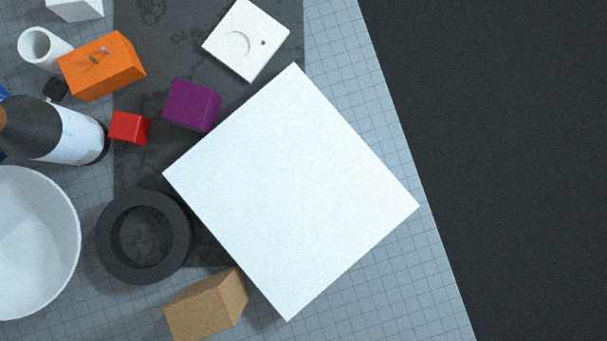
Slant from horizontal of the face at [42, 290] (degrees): 46
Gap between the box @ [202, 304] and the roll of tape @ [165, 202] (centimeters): 2.4
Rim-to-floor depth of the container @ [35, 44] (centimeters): 3.9
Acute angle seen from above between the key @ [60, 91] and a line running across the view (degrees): 58
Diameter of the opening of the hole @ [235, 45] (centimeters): 3.9
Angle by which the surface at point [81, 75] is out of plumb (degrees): 90
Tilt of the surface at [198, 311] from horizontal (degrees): 0
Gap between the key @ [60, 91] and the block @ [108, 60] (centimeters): 1.8
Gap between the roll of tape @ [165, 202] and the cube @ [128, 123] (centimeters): 5.5
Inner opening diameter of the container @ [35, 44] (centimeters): 3.5
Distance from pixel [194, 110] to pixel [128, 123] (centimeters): 8.5
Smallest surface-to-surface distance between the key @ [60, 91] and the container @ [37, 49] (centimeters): 0.5
